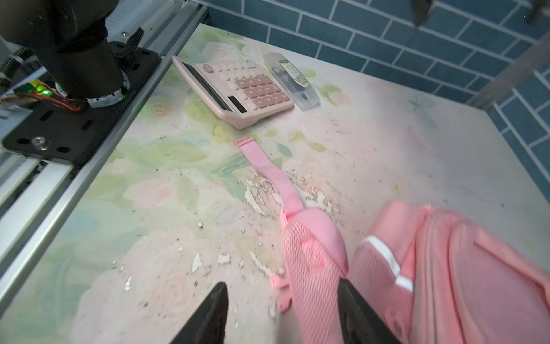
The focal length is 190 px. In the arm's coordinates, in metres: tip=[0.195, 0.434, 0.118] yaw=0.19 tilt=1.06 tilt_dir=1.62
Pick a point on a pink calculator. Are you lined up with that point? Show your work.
Pink calculator: at (237, 91)
Going straight down, the gripper lands at: (250, 301)
Gap right in the image ≈ -0.040 m
Gap up in the image ≈ 0.245 m
Image right, in the arm's axes = (cos(yaw), sin(yaw)) = (cos(0.19), sin(0.19)) = (0.982, 0.189)
Image up, in the arm's axes = (-sin(yaw), cos(yaw)) = (-0.189, 0.982)
Move = gap right · image right + gap up · image up = -0.040 · (0.982, 0.189) + 0.245 · (-0.189, 0.982) = (-0.086, 0.233) m
Target = tip + move = (0.195, 0.434) + (-0.086, 0.233) = (0.109, 0.667) m
Length of the move = √((-0.086)² + 0.233²) = 0.248 m
Lined up (within 0.02 m)? 0.248 ≥ 0.02, so no
